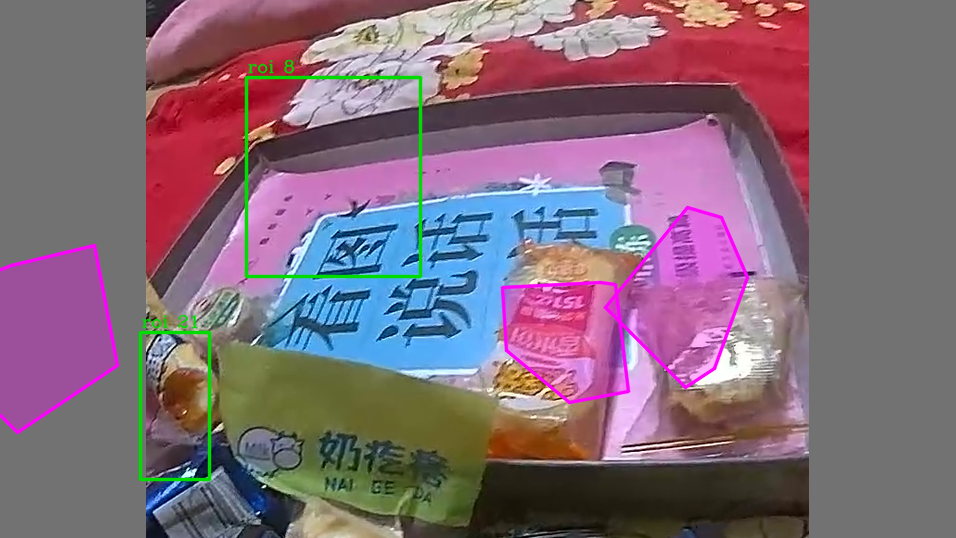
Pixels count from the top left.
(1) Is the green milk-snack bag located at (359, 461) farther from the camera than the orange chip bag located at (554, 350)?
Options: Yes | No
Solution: No
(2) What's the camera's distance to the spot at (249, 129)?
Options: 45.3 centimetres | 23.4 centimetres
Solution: 45.3 centimetres
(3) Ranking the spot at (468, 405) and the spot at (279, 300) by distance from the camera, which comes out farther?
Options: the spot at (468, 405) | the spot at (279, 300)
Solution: the spot at (279, 300)
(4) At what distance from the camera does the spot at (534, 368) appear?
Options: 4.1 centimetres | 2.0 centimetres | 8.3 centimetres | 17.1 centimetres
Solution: 17.1 centimetres
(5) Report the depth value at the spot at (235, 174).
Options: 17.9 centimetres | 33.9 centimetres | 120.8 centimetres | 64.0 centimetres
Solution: 33.9 centimetres
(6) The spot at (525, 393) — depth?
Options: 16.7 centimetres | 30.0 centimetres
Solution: 16.7 centimetres
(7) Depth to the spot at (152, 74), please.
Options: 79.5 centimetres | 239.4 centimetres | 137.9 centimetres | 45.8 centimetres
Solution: 79.5 centimetres
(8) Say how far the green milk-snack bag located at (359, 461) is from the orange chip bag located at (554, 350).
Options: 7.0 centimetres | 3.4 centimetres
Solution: 7.0 centimetres
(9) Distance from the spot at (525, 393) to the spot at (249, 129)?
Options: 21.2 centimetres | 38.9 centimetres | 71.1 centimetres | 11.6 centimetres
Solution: 38.9 centimetres
